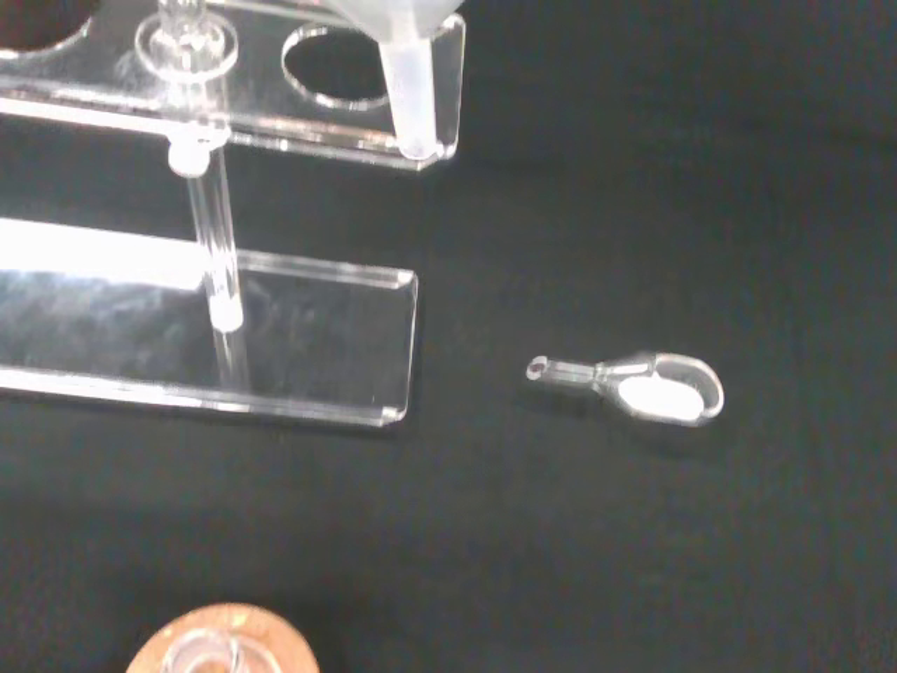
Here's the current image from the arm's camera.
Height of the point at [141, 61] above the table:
18.5 cm
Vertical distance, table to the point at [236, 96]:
18.3 cm
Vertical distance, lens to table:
39.6 cm
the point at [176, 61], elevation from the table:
18.7 cm
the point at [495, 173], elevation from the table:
0.0 cm
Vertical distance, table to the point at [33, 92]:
17.5 cm
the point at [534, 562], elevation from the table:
0.0 cm
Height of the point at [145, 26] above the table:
19.2 cm
